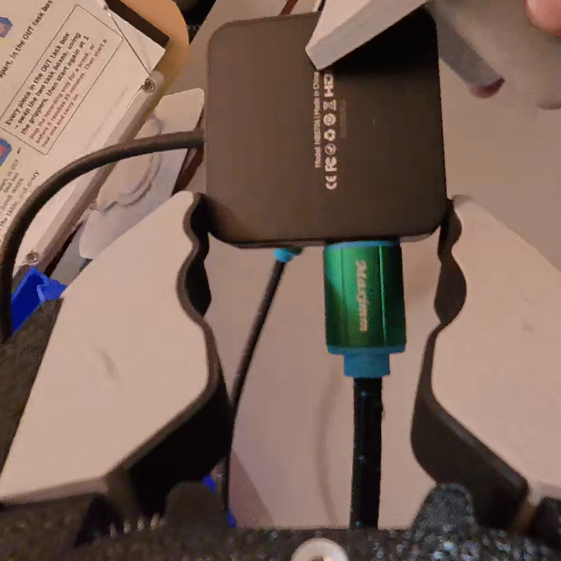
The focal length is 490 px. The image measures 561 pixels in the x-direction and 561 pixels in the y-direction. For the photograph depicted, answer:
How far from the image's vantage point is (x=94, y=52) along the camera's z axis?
0.428 meters

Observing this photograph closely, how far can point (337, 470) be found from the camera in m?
0.318

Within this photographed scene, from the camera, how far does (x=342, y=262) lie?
118 millimetres

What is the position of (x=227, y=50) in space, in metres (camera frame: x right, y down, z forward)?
(-0.013, -0.059, 0.121)

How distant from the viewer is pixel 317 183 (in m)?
0.115

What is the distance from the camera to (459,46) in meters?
0.145

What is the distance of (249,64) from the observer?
12.0cm

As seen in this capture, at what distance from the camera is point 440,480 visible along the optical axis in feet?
0.251

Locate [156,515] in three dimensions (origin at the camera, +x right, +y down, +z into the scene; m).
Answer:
(-0.017, 0.032, 0.073)

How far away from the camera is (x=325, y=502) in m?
0.317

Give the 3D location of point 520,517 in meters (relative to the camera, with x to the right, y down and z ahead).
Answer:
(0.032, 0.031, 0.064)

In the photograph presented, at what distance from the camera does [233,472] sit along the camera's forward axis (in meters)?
0.374
